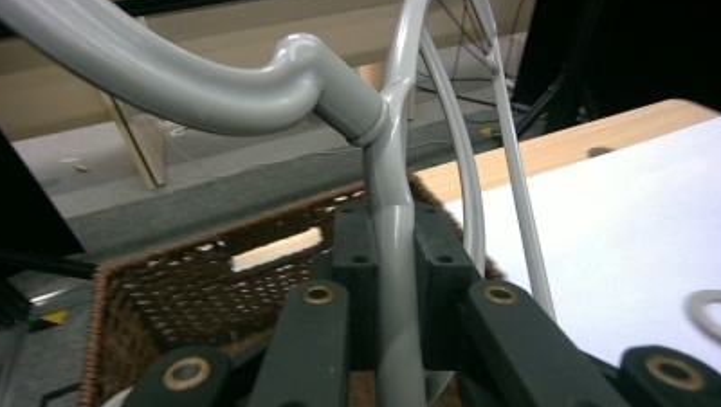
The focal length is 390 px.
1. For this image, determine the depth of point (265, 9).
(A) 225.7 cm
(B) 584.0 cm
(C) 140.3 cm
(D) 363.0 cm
(C) 140.3 cm
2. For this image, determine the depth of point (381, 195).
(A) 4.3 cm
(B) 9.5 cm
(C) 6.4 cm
(B) 9.5 cm
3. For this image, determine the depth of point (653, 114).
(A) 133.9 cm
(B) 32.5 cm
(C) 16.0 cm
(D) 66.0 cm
(D) 66.0 cm
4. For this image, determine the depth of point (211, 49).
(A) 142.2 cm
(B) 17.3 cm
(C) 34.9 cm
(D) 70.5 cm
(A) 142.2 cm
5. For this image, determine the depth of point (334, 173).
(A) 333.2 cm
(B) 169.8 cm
(B) 169.8 cm
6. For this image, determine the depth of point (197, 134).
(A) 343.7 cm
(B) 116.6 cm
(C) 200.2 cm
(C) 200.2 cm
